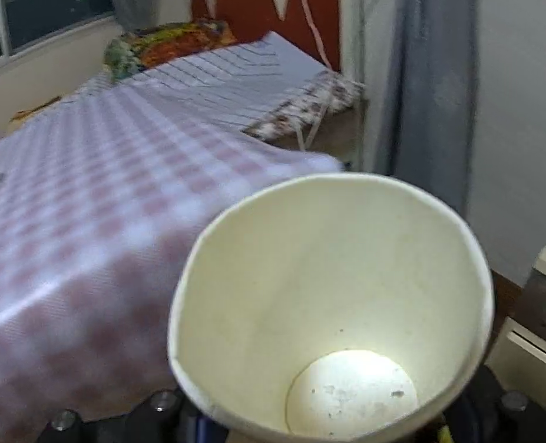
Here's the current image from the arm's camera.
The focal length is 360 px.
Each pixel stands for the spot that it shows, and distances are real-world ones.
1. How far is point (x=254, y=0) located from point (x=327, y=267)?
Close to 157.5 cm.
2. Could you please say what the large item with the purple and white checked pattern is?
It is a checked cloth or bedspread covering a bed.
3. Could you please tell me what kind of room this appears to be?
It appears to be a bedroom.
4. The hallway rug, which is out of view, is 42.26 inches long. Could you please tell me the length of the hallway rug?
42.26 inches
5. Which has more distance from the camera: the paper cup near (x=330, y=315) or point (x=265, y=125)?
I'd go with point (x=265, y=125).
6. I'm trying to tell which is farther from the camera, point (x=91, y=39) or point (x=346, y=306).
The farther one is point (x=91, y=39).
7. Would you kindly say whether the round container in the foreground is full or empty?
It is empty apart from a few small specks at the bottom.
8. Estimate the distance from the camera to point (x=254, y=0).
Approximately 134.9 cm.
